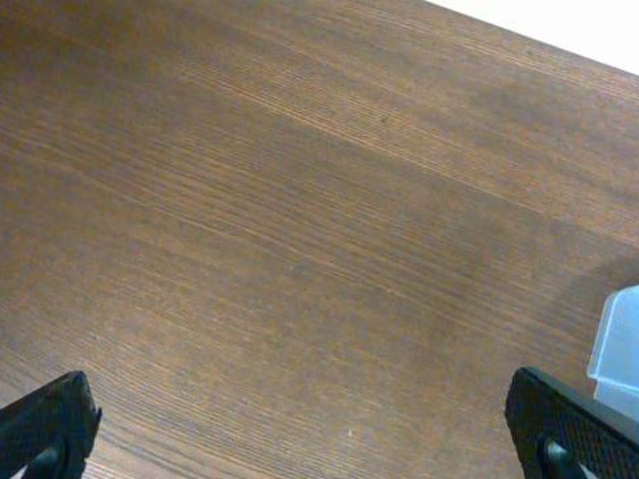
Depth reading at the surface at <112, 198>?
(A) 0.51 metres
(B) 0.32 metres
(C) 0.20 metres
(B) 0.32 metres
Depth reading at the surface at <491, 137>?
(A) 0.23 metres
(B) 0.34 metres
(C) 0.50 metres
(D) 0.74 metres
(B) 0.34 metres
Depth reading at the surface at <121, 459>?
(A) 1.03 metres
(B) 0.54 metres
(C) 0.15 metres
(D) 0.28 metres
(D) 0.28 metres
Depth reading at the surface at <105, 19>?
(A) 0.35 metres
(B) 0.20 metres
(A) 0.35 metres
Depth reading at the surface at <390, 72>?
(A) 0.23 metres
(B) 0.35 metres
(B) 0.35 metres
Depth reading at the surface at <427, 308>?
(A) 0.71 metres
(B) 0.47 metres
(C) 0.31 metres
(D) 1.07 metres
(C) 0.31 metres
